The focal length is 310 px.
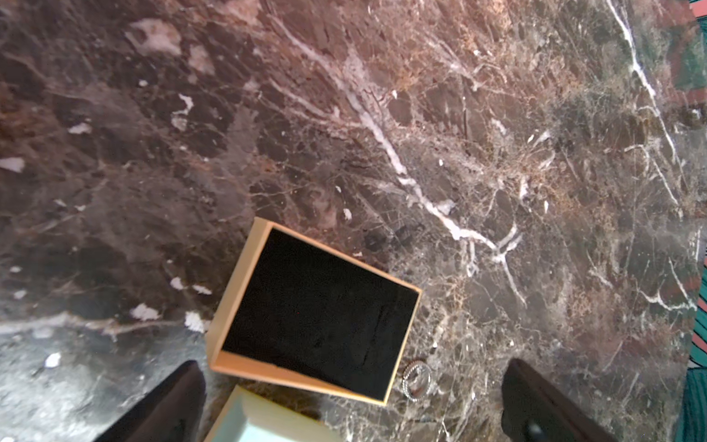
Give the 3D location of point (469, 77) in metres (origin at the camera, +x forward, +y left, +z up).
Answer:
(0.186, -0.071, 0.084)

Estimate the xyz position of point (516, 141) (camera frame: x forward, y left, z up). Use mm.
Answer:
(213, -113, 52)

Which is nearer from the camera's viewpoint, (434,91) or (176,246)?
(176,246)

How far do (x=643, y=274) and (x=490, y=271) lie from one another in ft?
0.79

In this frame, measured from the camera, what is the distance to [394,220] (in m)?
0.17

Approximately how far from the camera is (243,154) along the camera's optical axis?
12.6 centimetres

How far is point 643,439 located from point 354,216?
1.364 feet

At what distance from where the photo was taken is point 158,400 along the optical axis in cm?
7.9

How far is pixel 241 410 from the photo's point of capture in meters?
0.11

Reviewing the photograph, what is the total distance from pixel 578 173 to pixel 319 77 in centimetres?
23.3

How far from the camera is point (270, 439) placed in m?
0.11

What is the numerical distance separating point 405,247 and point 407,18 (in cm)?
11.7

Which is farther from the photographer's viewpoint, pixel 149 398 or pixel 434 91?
pixel 434 91

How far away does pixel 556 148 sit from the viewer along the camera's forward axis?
0.24 m

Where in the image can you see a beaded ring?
(418, 377)

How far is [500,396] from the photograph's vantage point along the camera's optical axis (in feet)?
0.71

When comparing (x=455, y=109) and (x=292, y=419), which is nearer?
(x=292, y=419)

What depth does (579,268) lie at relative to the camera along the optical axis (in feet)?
0.86
